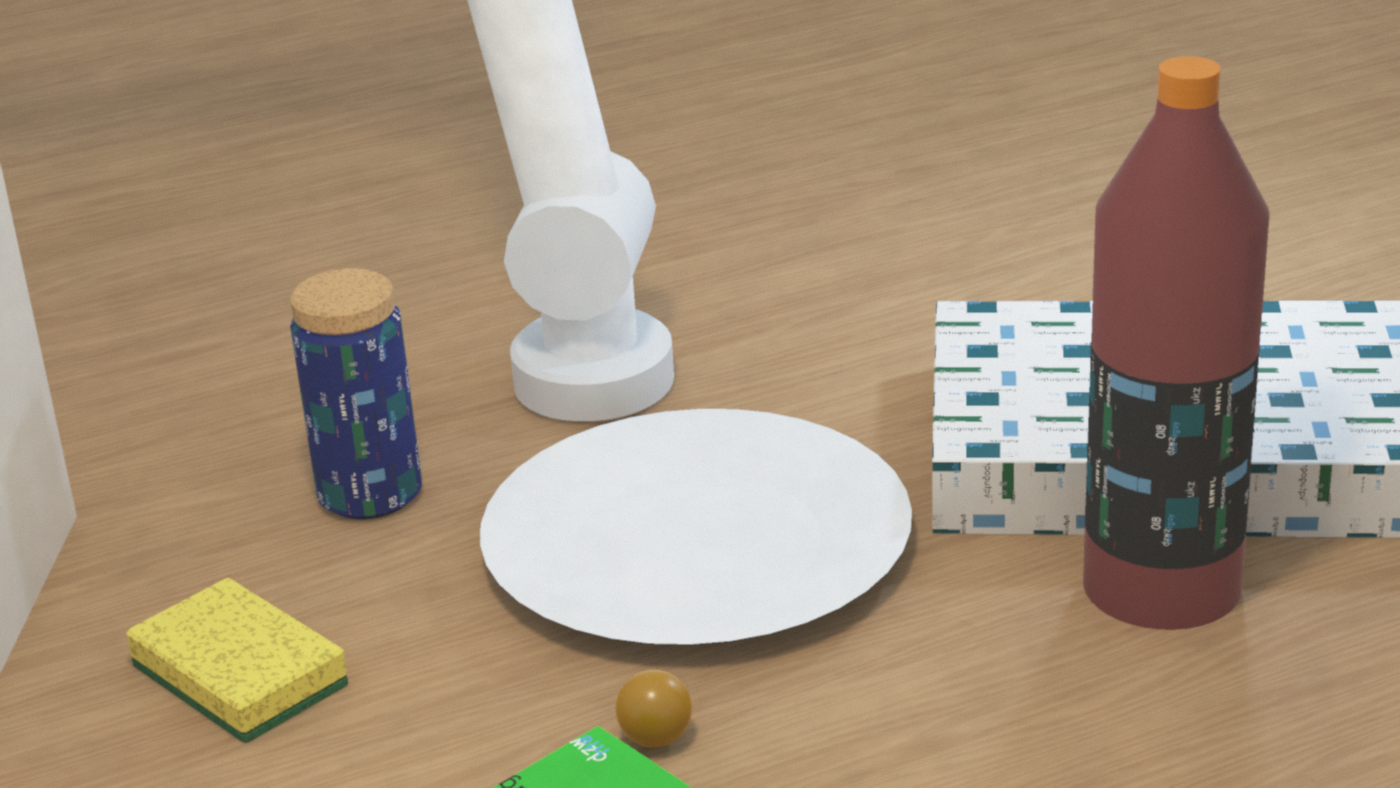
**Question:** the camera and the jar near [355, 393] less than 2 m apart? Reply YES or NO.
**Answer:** YES

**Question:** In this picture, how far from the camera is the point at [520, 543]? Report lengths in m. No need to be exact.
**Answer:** 1.4 m

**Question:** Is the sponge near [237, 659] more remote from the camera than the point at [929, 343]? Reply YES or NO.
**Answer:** NO

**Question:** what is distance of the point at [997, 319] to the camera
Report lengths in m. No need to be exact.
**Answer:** 1.5 m

